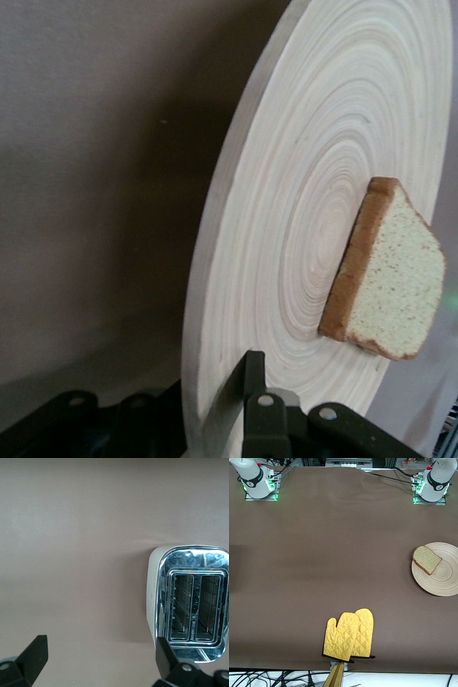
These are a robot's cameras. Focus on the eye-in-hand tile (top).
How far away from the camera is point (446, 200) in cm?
45.4

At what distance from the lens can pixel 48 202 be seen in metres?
0.124

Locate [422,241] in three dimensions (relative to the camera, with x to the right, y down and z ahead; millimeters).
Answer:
(139, 9, 255)

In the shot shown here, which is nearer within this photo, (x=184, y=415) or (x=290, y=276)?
(x=184, y=415)

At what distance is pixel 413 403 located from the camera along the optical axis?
595mm

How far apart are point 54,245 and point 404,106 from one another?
214mm

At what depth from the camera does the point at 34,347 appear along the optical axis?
13.1 cm

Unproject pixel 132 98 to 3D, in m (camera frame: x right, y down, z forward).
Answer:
(-0.035, -0.047, 0.136)

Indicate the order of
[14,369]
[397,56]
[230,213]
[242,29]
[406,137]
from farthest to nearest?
1. [406,137]
2. [397,56]
3. [242,29]
4. [14,369]
5. [230,213]

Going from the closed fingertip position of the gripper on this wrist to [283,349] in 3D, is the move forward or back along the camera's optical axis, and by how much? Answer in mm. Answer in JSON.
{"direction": "forward", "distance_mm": 23}

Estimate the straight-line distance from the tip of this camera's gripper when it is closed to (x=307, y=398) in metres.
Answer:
0.076

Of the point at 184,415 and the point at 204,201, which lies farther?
the point at 204,201

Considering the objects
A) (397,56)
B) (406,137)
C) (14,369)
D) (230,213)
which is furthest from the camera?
(406,137)

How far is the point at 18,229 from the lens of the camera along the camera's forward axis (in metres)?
0.119

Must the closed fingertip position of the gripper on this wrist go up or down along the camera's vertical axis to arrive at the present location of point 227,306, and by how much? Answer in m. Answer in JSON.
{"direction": "up", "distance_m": 0.038}

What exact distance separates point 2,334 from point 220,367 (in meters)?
0.071

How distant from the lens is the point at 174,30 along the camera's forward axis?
142mm

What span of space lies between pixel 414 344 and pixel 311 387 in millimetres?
105

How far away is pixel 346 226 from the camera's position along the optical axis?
221mm

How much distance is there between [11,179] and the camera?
0.115 metres

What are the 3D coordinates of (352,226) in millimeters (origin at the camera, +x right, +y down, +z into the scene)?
(78, -1, 227)

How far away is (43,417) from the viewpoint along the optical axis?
0.351 feet

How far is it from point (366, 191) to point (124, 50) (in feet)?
0.540

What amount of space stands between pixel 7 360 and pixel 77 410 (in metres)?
0.033

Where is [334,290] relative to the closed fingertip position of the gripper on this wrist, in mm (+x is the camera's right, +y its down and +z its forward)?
(63, -27, 56)

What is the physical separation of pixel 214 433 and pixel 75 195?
3.61 inches

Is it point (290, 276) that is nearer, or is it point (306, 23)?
point (306, 23)
